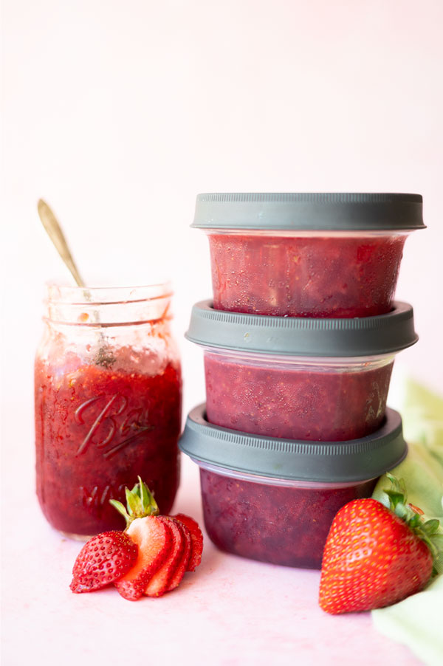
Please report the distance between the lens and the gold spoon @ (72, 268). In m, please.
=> Estimated at 0.603m.
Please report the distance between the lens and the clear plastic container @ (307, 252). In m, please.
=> Estimated at 0.537m.
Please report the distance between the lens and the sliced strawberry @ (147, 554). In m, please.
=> Estimated at 0.542m.
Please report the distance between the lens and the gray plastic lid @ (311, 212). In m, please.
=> Estimated at 0.526m.
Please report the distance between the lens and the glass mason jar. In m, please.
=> Estimated at 0.585m.
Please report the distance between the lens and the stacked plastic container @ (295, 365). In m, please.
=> Estimated at 0.549m.
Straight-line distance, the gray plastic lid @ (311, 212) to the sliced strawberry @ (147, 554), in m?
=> They're about 0.181m apart.
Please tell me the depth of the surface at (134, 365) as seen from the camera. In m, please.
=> Its depth is about 0.594m.
